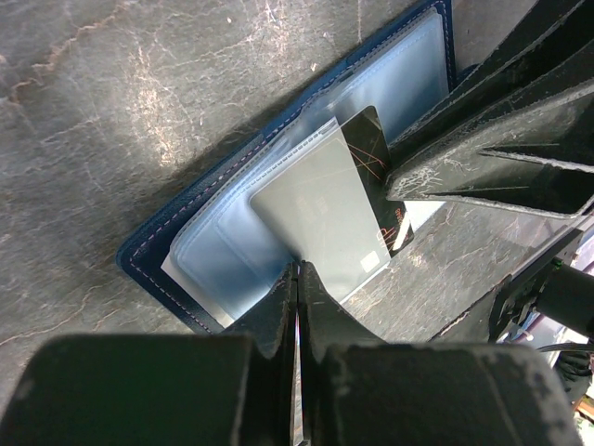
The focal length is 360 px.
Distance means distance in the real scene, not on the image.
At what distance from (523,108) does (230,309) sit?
0.123 meters

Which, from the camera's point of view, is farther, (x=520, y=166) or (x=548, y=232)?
(x=548, y=232)

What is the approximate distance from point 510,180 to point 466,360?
139mm

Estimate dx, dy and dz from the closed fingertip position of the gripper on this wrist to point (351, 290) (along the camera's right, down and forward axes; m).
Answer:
(0.025, 0.012, 0.025)

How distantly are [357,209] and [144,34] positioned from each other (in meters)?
0.095

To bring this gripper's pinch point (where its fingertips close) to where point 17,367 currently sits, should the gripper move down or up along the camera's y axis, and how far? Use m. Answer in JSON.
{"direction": "down", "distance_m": 0.021}

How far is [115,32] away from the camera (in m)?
0.087

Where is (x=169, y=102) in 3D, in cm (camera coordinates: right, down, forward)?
(-3.7, -3.4, 10.1)

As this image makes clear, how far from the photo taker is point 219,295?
0.129 metres

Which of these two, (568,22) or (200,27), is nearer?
(200,27)

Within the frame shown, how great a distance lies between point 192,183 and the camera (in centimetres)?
11.4

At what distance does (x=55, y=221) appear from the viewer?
95mm

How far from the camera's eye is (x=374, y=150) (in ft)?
0.455

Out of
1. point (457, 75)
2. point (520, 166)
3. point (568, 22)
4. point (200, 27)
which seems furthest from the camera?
point (457, 75)

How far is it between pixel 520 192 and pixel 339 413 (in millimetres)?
150

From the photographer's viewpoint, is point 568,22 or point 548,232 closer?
point 568,22

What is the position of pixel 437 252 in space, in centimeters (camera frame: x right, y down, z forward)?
(9.0, 1.9, 24.2)

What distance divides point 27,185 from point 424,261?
0.211m

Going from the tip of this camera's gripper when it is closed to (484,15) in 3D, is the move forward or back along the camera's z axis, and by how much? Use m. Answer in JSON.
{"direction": "forward", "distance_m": 0.024}

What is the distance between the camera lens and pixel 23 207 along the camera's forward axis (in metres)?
0.089

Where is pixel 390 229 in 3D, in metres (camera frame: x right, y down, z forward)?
(0.040, 0.002, 0.167)

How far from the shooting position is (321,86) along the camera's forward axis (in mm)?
128

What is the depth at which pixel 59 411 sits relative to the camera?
2.9 centimetres

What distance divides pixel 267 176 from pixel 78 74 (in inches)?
2.28

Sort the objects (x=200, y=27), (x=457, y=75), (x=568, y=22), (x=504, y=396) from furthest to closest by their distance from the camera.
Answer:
1. (x=457, y=75)
2. (x=568, y=22)
3. (x=200, y=27)
4. (x=504, y=396)

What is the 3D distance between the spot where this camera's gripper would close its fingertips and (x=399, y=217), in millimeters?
54

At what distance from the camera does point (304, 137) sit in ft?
0.415
